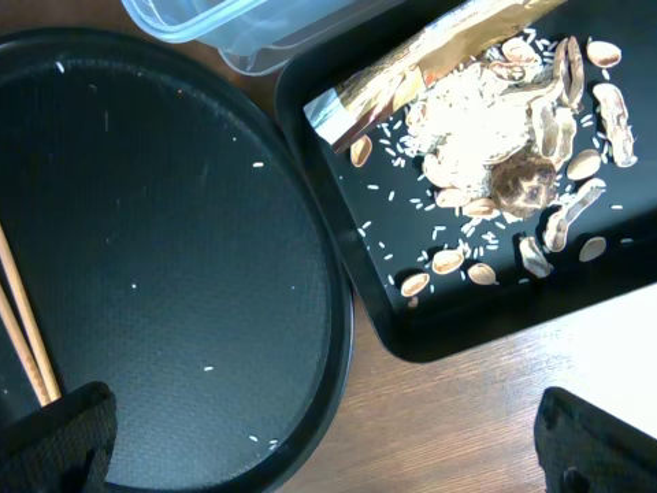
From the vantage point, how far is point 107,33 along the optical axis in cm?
26.1

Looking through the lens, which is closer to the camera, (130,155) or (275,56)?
(275,56)

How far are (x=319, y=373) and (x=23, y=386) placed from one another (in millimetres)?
240

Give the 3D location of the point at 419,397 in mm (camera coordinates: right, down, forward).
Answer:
(64, 106, 312)

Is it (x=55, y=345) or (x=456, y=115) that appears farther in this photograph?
(x=55, y=345)

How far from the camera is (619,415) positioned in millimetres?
296

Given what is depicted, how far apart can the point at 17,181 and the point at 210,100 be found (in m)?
0.155

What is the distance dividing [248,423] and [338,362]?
0.303ft

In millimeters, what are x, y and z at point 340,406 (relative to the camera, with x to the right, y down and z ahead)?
(8, 115, 321)

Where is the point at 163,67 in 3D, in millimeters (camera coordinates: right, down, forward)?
(-102, -111, 273)

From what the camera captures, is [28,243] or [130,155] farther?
[28,243]

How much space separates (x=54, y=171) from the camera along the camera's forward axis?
0.995ft

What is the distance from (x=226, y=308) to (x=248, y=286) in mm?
24

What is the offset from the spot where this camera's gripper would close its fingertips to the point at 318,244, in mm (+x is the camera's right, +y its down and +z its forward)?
(-5, -36, 195)

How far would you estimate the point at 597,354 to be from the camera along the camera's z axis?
0.948ft

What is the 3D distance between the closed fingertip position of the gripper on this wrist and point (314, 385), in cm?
22.9

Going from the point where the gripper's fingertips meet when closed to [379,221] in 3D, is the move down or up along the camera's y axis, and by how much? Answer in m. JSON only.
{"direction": "up", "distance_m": 0.051}

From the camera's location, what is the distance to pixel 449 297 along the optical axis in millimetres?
288

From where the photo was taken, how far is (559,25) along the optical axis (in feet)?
0.806

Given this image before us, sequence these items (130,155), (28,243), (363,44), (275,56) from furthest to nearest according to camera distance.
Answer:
(28,243) > (130,155) > (275,56) > (363,44)

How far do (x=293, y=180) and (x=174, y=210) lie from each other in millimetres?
85

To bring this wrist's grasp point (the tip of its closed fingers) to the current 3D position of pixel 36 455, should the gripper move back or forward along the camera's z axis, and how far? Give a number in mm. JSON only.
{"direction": "back", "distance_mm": 26}

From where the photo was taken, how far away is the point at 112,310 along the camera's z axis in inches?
12.68

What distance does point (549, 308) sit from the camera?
0.831 ft

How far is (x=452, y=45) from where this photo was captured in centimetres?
23.7

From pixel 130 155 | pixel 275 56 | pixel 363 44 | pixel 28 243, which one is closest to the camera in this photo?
pixel 363 44

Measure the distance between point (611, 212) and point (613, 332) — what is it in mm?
79
